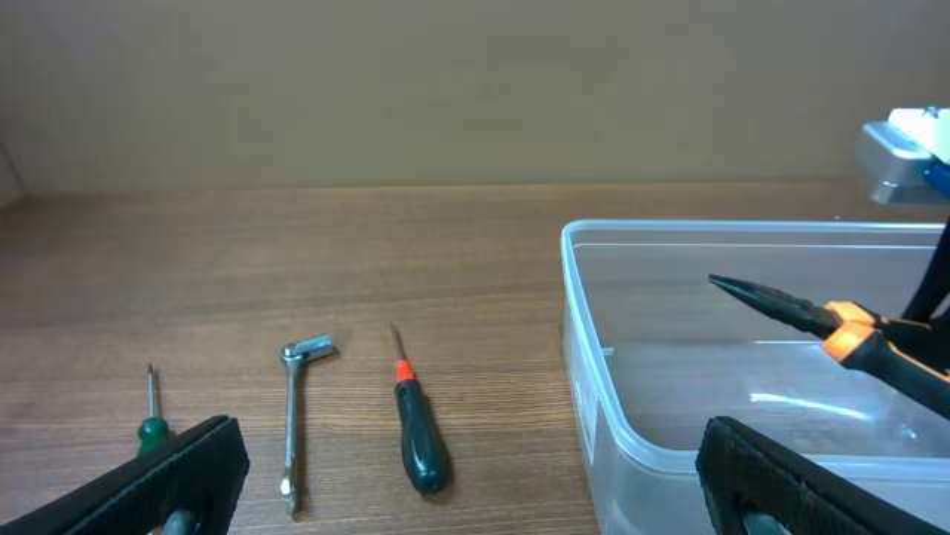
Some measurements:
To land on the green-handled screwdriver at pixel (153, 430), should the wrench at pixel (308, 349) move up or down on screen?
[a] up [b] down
[b] down
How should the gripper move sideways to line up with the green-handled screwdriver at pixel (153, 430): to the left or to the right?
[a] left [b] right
[a] left
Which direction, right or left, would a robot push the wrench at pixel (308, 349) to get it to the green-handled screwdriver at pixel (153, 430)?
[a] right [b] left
[b] left
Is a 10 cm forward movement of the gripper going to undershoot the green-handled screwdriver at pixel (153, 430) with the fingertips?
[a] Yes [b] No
[a] Yes
